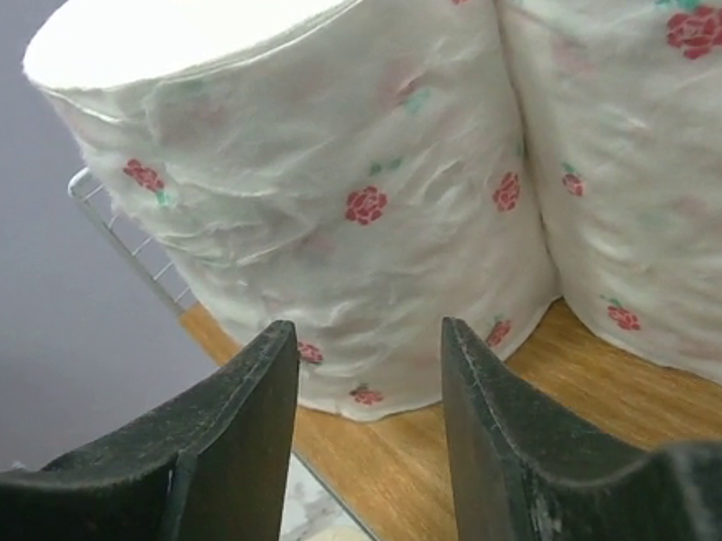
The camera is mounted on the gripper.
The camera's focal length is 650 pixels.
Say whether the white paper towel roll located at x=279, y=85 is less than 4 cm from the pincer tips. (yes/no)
No.

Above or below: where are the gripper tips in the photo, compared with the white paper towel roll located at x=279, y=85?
Below.

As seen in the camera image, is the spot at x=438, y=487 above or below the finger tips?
Below.

